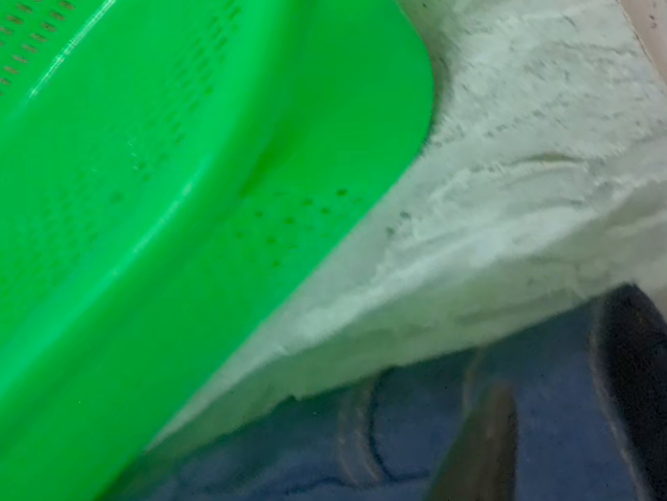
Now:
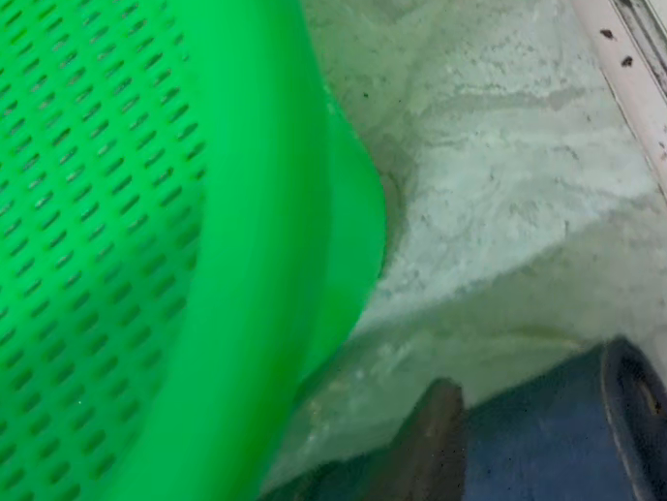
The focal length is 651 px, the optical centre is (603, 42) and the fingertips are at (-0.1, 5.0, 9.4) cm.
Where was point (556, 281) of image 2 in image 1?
[559, 118]
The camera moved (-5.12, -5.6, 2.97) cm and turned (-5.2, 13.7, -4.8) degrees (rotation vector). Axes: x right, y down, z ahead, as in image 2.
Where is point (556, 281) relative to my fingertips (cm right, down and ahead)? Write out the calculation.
Same point in image 1: (559, 118)
Lens distortion: small
Without the rotation = (559, 118) rotated by (5.2, -13.7, 4.8) degrees = (394, 50)
Shift in y = 50 - 281 = -231 px
Pixels from centre = 50 - 42 = 8 px
Depth = (focal length * move down - pixels from centre * move ahead) / shift = (651 * (-5.6) - 8 * 2.97) / (-231) = (-3645.6 - 23.76) / (-231) = -3669.36 / (-231) = 15.9 cm
Right of the camera: about -1.1 cm
Down from the camera: about 5.5 cm
Offset = (right, down, depth) - fingertips = (-1.1, 5.5, 15.9) - (-0.1, 5.0, 9.4) = (-1.0, 0.5, 6.5) cm
Between the fingers? no
